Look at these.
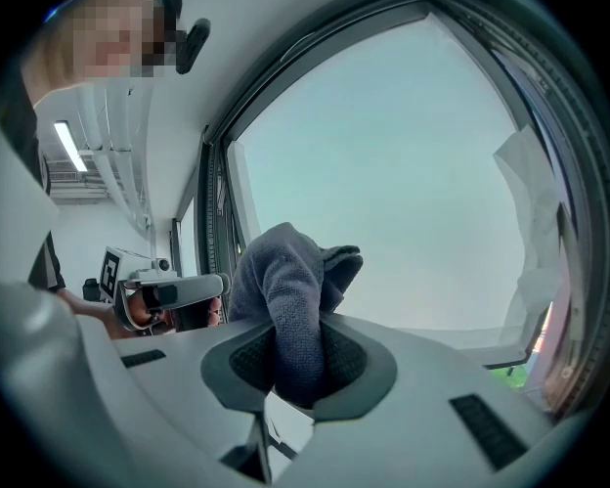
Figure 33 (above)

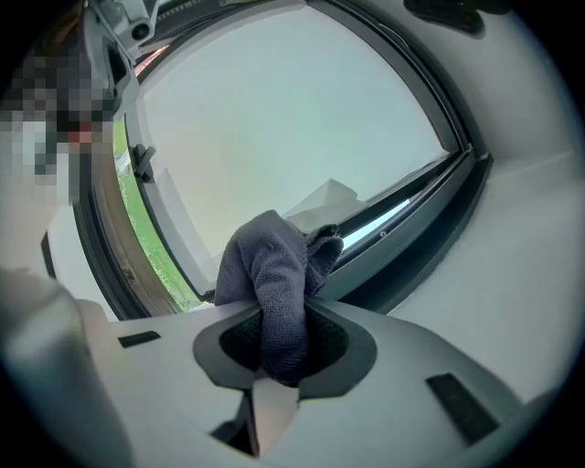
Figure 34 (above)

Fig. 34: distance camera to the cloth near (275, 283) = 8.6 centimeters
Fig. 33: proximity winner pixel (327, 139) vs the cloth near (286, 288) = the cloth near (286, 288)
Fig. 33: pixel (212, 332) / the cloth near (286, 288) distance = 4.9 centimeters
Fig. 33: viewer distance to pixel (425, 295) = 23.5 centimeters
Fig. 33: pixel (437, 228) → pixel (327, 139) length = 29.7 centimeters
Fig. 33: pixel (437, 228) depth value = 21.1 centimeters
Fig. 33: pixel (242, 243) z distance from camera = 45.6 centimeters
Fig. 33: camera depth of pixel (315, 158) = 32.7 centimeters
